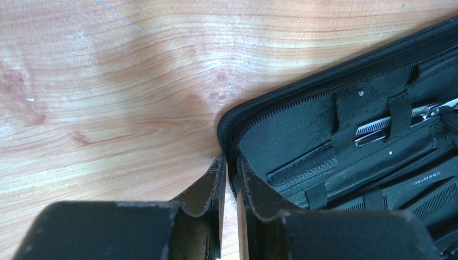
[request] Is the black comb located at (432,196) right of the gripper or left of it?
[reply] right
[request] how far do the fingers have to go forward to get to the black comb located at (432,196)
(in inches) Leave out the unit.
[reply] 0.6
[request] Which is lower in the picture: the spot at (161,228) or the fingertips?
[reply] the spot at (161,228)
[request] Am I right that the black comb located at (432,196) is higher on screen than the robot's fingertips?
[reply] no
